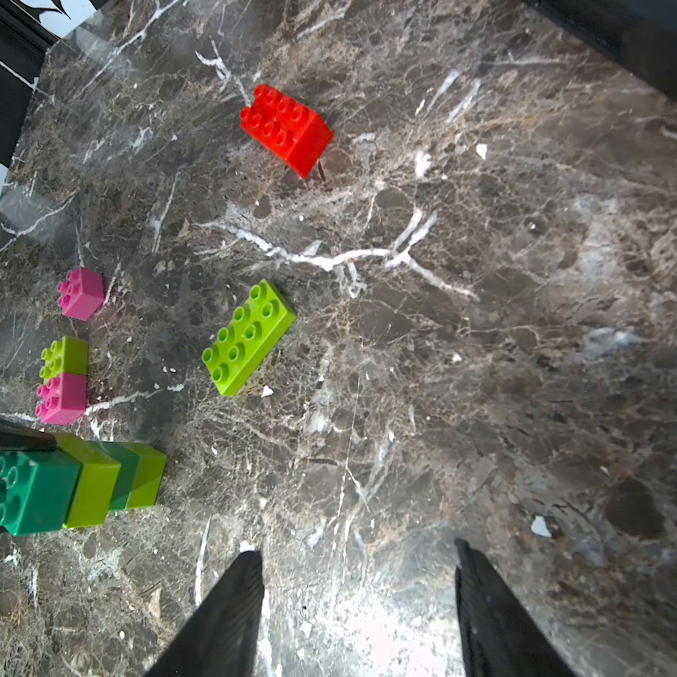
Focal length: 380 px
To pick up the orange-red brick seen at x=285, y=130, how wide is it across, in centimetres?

A grasp on the orange-red brick seen at x=285, y=130 requires a jaw opening of about 3.3cm.

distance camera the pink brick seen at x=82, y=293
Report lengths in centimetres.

The pink brick seen at x=82, y=293 is at a depth of 33.1cm.

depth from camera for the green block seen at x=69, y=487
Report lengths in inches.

The camera sees the green block seen at x=69, y=487 at a depth of 7.6in.

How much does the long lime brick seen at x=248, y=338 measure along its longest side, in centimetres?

The longest visible dimension of the long lime brick seen at x=248, y=338 is 6.3cm.

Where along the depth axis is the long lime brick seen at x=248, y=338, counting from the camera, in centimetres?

Relative to the camera, the long lime brick seen at x=248, y=338 sits at a depth of 22.2cm.

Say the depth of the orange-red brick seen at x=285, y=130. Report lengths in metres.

In camera coordinates, the orange-red brick seen at x=285, y=130 has a depth of 0.235m.

